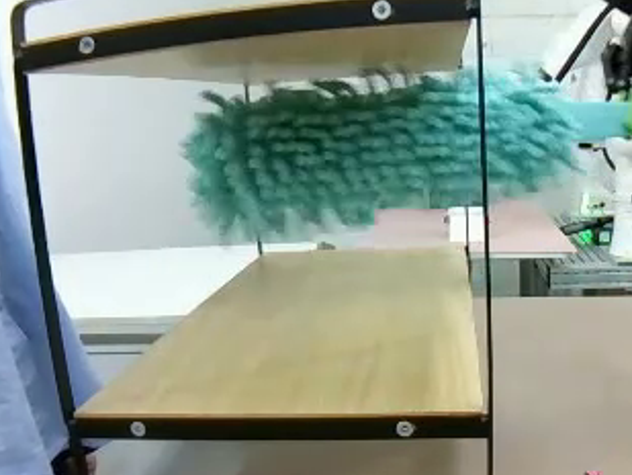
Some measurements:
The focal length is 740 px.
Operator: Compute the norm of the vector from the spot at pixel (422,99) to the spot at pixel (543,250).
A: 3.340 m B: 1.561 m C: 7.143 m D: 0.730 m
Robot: B
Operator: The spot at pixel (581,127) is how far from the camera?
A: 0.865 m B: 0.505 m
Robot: B
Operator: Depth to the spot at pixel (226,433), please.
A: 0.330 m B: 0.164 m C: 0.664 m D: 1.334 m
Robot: A
